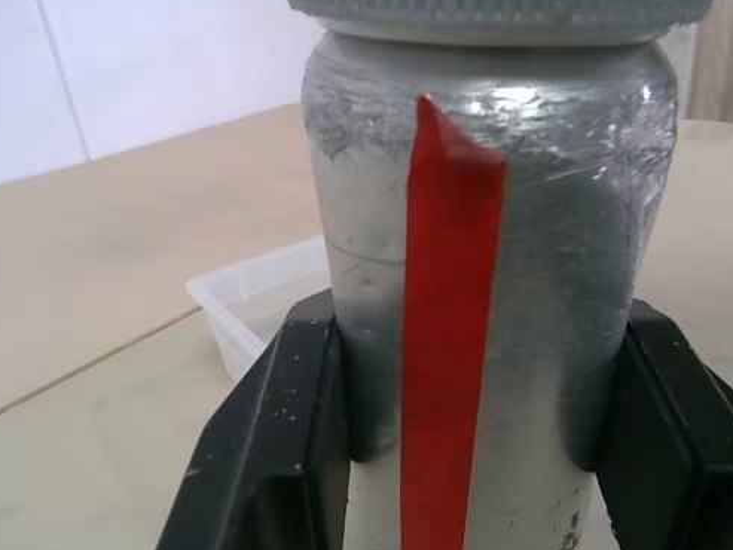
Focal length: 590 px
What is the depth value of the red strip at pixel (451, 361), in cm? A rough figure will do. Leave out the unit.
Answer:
6
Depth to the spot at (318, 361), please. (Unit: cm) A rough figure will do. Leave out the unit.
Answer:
7
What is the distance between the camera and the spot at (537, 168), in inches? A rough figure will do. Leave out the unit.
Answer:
2
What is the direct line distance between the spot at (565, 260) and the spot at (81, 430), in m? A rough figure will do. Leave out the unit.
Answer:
0.24
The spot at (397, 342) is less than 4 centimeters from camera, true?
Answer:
no
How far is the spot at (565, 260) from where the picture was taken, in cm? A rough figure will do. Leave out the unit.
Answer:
6
